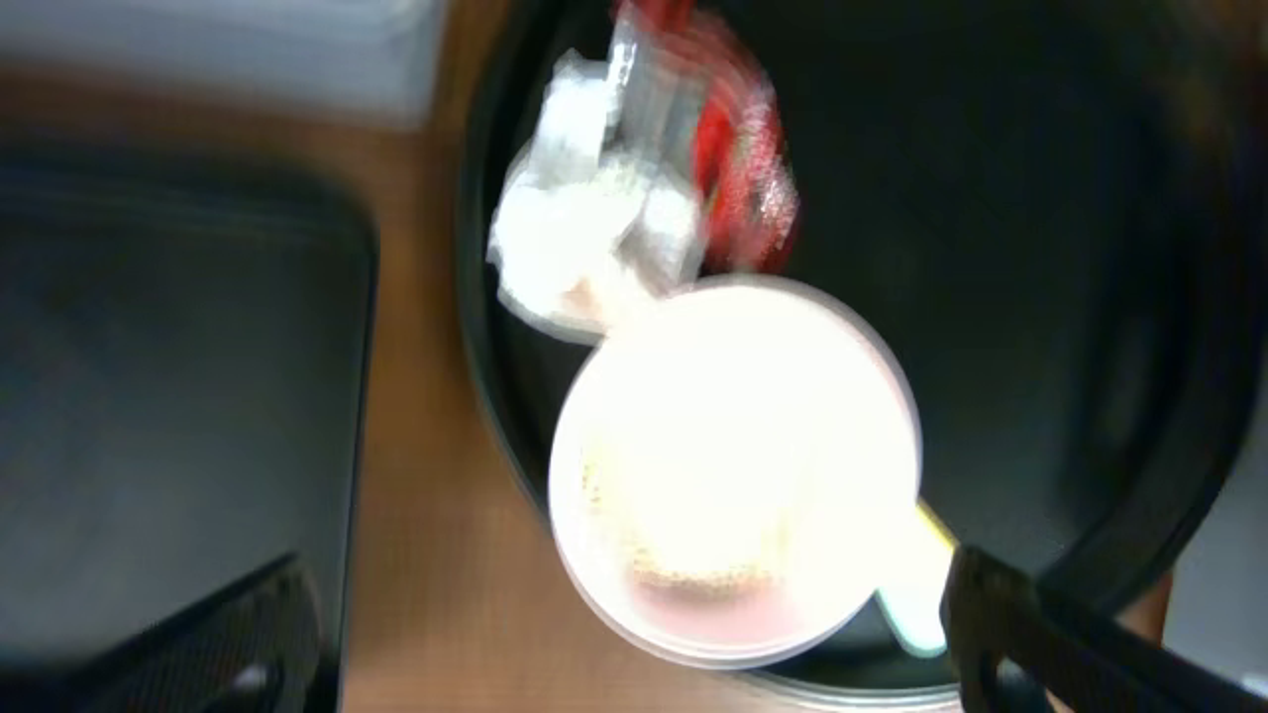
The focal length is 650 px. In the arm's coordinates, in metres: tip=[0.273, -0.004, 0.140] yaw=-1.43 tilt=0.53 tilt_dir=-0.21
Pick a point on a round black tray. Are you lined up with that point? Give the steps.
Round black tray: at (1033, 214)
Going straight down, the gripper lands at: (563, 479)
Error right in the picture ≈ 0.216 m
Error up in the picture ≈ 0.108 m
Picture right, in the arm's axes = (cos(yaw), sin(yaw)) = (cos(-1.43), sin(-1.43)) = (0.140, -0.990)
Picture up, in the arm's axes = (-sin(yaw), cos(yaw)) = (0.990, 0.140)
Move = error right × picture right + error up × picture up = 0.216 × (0.140, -0.990) + 0.108 × (0.990, 0.140) = (0.137, -0.199) m
Target = tip + move = (0.273, -0.004) + (0.137, -0.199) = (0.410, -0.203) m
Length of the move = √(0.137² + (-0.199)²) = 0.242 m
Lined up (within 0.02 m)? 0.242 ≥ 0.02, so no
